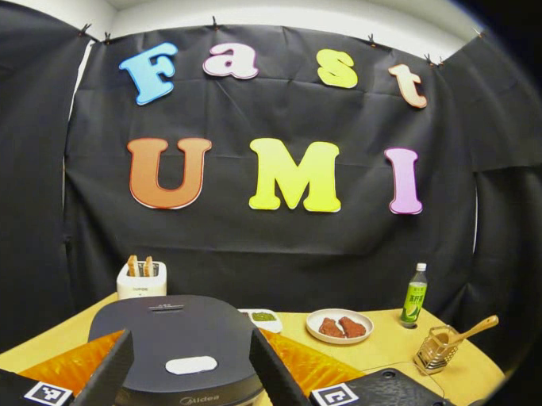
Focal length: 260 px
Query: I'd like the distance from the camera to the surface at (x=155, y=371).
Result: approximately 15.8cm
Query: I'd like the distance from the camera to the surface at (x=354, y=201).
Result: approximately 89.2cm
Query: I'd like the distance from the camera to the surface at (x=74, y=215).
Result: approximately 74.1cm
